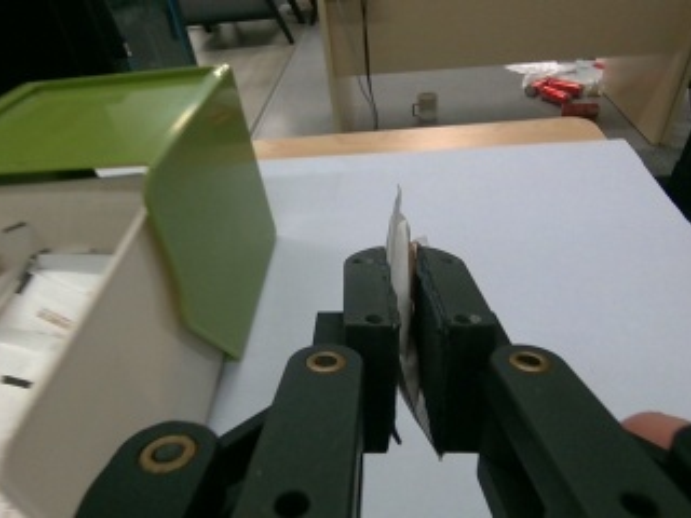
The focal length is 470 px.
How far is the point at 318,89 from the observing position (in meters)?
2.397

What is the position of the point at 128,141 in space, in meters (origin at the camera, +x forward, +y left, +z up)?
(0.211, 0.096, 0.052)

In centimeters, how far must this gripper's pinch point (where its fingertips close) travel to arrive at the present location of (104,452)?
11.7

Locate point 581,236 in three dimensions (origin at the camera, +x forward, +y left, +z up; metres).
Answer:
(0.316, -0.163, 0.016)

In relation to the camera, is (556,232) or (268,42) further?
(268,42)

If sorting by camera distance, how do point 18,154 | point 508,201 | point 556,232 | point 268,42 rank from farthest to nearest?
point 268,42, point 508,201, point 556,232, point 18,154

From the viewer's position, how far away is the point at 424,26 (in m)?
1.429

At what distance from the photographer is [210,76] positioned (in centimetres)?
26.6

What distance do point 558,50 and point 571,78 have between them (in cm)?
66.0

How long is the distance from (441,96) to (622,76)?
73.8 centimetres

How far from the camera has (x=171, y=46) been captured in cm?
187.7

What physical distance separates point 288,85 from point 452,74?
85.1 centimetres

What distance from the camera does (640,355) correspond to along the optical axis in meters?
0.240

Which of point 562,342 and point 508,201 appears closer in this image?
point 562,342

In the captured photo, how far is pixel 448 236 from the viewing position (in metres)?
0.335

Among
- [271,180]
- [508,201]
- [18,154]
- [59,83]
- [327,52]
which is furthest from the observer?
[327,52]

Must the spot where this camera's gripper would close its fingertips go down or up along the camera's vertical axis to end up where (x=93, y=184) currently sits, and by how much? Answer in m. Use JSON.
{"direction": "up", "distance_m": 0.040}

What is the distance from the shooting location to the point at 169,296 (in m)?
0.202

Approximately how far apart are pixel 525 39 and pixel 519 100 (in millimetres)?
597

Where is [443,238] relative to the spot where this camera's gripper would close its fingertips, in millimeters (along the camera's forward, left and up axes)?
(222, -58, 21)

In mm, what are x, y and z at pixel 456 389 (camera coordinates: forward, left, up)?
(77, -18, -22)

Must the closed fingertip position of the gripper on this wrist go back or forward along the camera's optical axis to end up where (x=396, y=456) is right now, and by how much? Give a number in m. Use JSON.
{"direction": "forward", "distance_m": 0.105}

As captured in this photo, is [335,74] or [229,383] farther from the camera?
[335,74]

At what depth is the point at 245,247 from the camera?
0.285m

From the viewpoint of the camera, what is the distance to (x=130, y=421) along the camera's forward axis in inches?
6.77

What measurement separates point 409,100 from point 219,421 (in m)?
2.094

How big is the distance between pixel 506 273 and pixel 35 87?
0.314m
